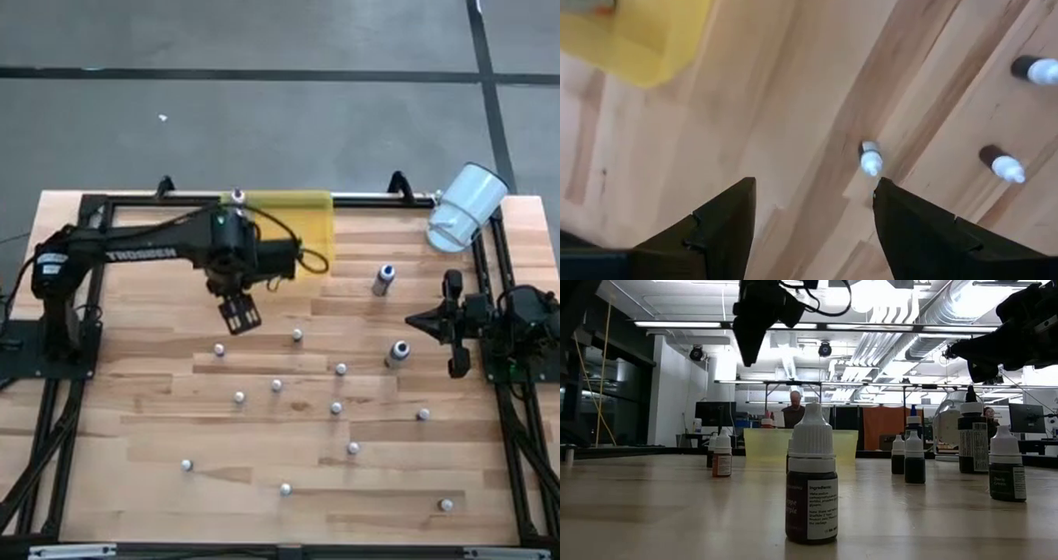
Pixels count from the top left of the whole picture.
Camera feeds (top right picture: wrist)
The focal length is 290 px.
Need the left-right offset of the small bottle at (x=870, y=160) wrt the fingertips.
[a] left by 5.5 cm
[b] right by 5.5 cm
b
Would the small bottle at (x=870, y=160) remain out ahead of the end effector after it moves 22 cm forward?
[a] Yes
[b] No
b
